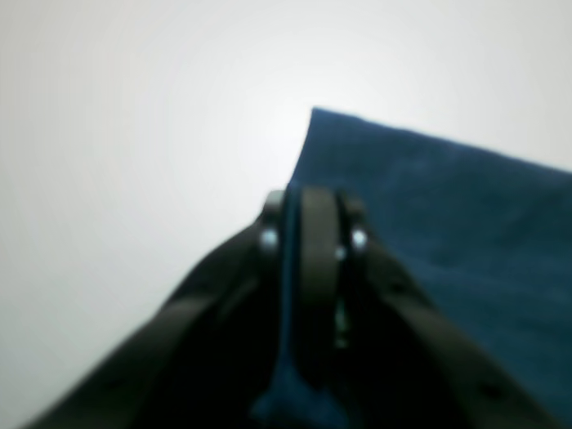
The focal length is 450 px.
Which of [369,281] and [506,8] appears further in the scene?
[506,8]

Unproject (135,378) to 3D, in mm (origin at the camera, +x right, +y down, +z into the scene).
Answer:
(-21, 23, 61)

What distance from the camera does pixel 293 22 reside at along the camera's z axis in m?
0.17

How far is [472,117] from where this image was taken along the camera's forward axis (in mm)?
159

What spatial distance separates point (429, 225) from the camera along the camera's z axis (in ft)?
0.49

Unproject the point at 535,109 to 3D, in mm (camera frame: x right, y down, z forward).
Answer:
(91, -38, 162)

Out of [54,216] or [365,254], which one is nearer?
[365,254]

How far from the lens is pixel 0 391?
0.14 metres

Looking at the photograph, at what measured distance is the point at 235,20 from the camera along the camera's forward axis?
170 millimetres

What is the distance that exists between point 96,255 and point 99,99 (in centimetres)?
5.4

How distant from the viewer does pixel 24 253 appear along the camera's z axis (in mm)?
146

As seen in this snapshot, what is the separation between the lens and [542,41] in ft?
0.56

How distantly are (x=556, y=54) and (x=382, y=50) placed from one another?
0.221 feet

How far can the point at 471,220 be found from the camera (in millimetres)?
150

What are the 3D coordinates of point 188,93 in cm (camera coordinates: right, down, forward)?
(-3.4, -4.2, 16.0)

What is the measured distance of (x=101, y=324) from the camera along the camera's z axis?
0.14 m

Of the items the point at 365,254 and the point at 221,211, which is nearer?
the point at 365,254

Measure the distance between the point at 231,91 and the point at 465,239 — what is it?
9.7 cm

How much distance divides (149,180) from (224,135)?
0.03 metres

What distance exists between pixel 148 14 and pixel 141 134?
4.7cm
